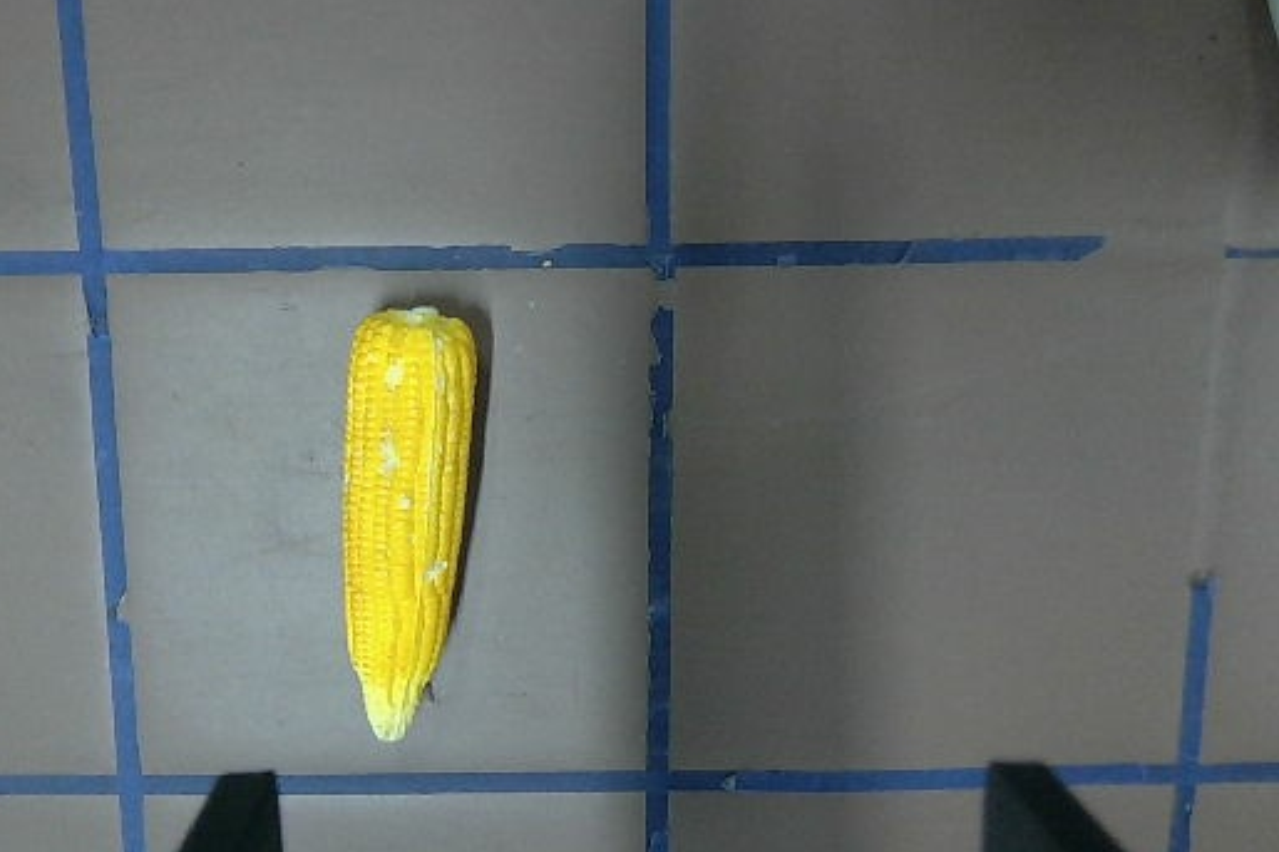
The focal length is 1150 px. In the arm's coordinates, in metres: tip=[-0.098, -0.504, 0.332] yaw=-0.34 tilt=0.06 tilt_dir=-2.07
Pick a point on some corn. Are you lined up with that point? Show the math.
Corn: at (413, 358)
Spot straight below the gripper: (570, 385)
Gap right in the picture ≈ -0.063 m
Gap up in the picture ≈ 0.017 m
Picture right, in the arm's axes = (cos(yaw), sin(yaw)) = (cos(-0.34), sin(-0.34)) = (0.943, -0.333)
Picture up, in the arm's axes = (-sin(yaw), cos(yaw)) = (0.333, 0.943)
Move = gap right × picture right + gap up × picture up = -0.063 × (0.943, -0.333) + 0.017 × (0.333, 0.943) = (-0.054, 0.037) m
Goal = tip + move = (-0.098, -0.504) + (-0.054, 0.037) = (-0.152, -0.467) m
Distance to move = √((-0.054)² + 0.037²) = 0.065 m
Lined up (within 0.02 m)? 0.065 ≥ 0.02, so no
